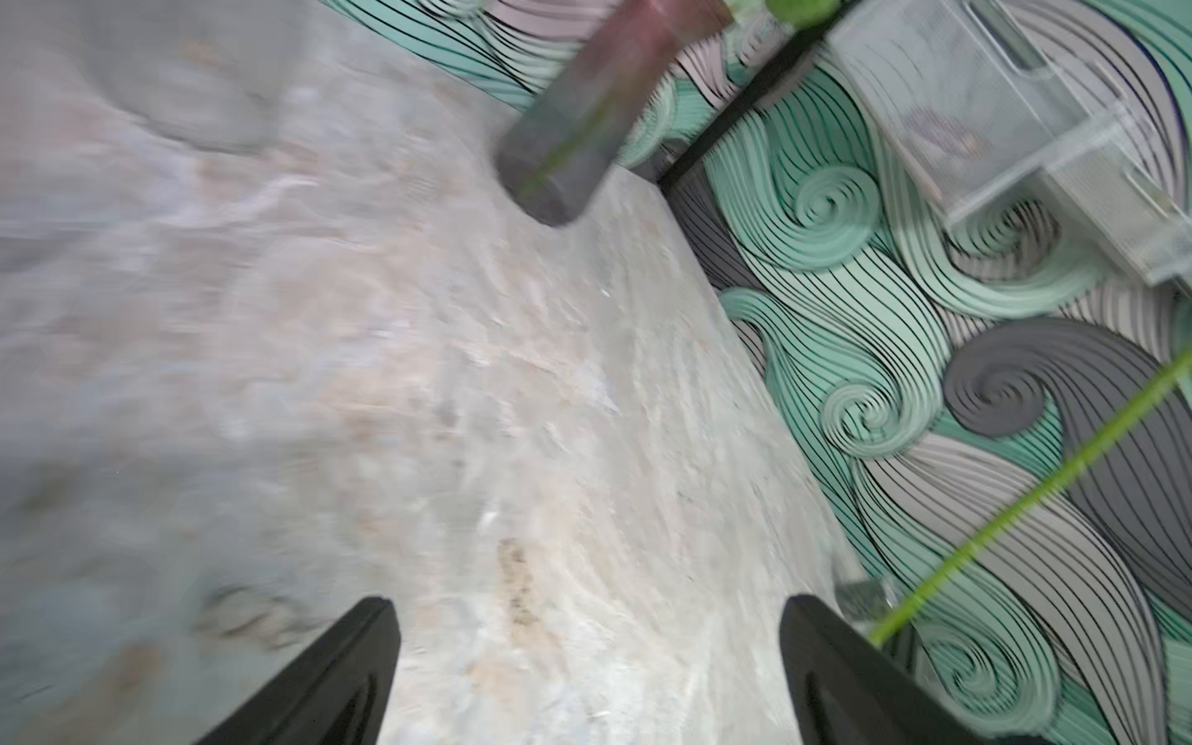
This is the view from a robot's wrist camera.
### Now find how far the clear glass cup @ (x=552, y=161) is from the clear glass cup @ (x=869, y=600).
about 54.1 cm

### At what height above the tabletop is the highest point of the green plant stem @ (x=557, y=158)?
about 10.8 cm

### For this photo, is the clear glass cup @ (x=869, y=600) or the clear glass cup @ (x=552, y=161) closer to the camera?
the clear glass cup @ (x=552, y=161)

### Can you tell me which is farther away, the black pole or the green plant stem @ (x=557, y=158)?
the black pole

